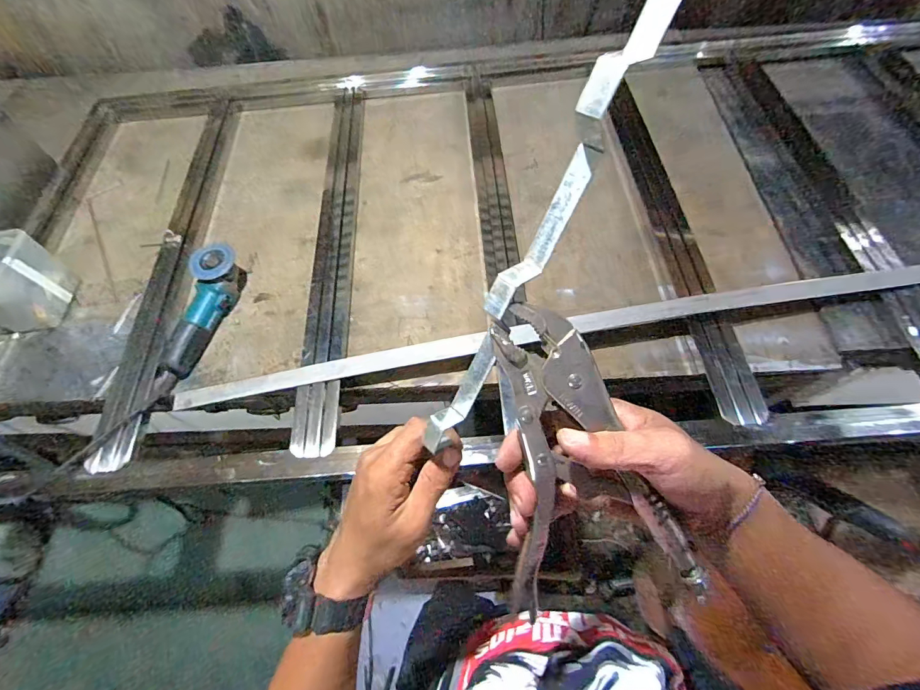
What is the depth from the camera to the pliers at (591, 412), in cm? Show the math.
Edge pixels: (498, 321), (534, 615)
Real span parallel to the image plane ≈ 19.0 cm
Span in the image = √((534 − 498)² + (615 − 321)²) = 296 px
Focal length ≈ 410 px
Depth = focal length × real span / span in the image = 410 × 19.0 / 296 = 26.3 cm
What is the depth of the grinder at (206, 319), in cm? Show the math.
Edge pixels: (221, 243), (182, 380)
Real span parallel to the image plane ≈ 30.9 cm
Span in the image = √((221 − 182)² + (380 − 243)²) = 142 px
Depth = focal length × real span / span in the image = 410 × 30.9 / 142 = 89.2 cm
